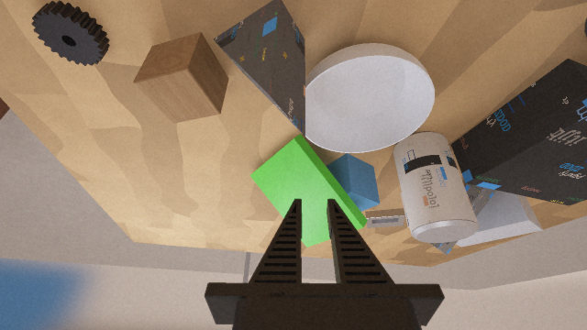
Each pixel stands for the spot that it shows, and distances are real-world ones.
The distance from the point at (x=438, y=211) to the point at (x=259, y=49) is 23.2 cm.
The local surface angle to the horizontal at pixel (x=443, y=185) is 90°.
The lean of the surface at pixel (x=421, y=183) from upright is 0°.
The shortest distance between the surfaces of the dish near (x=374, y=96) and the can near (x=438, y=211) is 4.3 cm.
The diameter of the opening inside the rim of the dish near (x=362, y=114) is 12.4 cm.
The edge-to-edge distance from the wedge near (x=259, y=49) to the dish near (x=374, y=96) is 1.3 cm.
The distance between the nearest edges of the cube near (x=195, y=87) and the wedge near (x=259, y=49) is 0.6 cm.
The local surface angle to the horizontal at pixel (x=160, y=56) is 90°.
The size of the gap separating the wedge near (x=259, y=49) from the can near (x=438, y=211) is 18.2 cm.
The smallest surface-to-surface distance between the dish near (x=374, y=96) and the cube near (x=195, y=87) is 6.9 cm.
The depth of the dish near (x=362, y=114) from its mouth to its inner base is 3.6 cm.
